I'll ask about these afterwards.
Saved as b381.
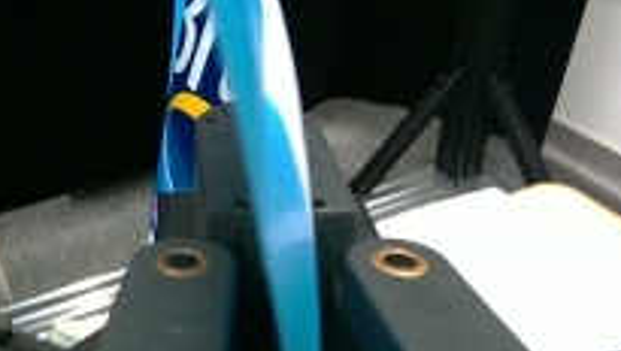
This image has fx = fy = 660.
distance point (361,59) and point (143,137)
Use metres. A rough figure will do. 0.6m
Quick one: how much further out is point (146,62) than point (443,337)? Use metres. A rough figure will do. 1.3m
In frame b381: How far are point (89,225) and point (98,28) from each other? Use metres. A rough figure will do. 0.4m
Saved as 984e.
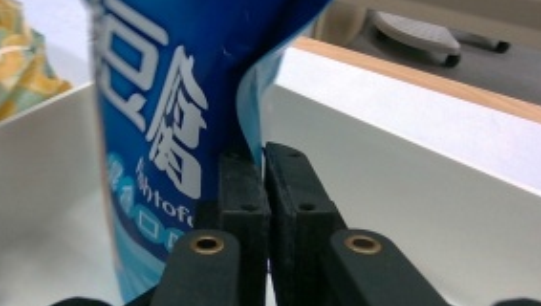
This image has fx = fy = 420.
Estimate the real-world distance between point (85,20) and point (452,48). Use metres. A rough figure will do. 1.7m
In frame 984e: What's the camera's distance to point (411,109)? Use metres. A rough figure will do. 0.4m
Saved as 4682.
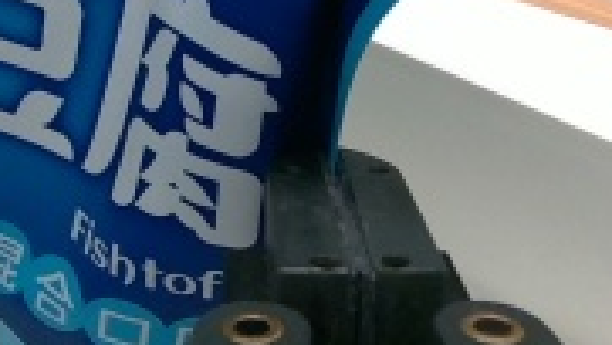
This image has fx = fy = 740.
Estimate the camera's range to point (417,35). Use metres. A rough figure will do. 0.4m
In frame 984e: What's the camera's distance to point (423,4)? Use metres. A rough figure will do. 1.4m
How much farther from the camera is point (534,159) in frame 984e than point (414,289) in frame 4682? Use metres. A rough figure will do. 0.3m
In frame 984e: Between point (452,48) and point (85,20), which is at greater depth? point (452,48)
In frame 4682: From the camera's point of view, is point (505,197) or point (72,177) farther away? point (505,197)
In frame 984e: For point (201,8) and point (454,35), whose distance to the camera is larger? point (454,35)
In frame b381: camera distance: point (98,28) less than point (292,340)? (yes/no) no
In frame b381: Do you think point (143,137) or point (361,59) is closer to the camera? point (143,137)
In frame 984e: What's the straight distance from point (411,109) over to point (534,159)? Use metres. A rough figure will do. 0.1m
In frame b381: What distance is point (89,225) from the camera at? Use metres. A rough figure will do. 1.4m
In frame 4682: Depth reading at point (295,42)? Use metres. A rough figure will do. 0.1m
